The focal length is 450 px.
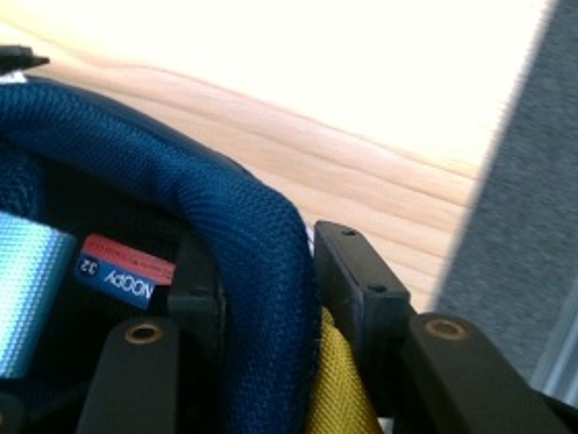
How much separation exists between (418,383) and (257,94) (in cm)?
12.3

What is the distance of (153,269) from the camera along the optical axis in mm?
112

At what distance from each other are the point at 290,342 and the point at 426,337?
2.1 centimetres

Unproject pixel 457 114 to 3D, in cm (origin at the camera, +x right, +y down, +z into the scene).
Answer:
(6.0, -3.7, 17.1)

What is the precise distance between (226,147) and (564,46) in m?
0.889

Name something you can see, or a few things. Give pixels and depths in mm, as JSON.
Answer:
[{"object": "padded blue collar", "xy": [250, 234], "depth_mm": 79}]

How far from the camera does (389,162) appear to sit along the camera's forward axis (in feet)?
0.555

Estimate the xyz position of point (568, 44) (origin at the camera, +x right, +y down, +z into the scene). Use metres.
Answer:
(0.481, -0.299, 0.848)

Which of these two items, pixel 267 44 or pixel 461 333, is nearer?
pixel 461 333

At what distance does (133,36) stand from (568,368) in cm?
102.2

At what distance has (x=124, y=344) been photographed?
0.209 ft

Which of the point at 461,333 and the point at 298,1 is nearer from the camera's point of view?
the point at 461,333

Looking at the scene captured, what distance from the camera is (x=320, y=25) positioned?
0.165 metres

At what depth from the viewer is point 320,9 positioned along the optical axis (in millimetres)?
165

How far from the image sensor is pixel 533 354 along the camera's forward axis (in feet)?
2.989

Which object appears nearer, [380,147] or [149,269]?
[149,269]

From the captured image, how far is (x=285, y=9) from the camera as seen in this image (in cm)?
16.4

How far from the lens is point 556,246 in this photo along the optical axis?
88.1cm
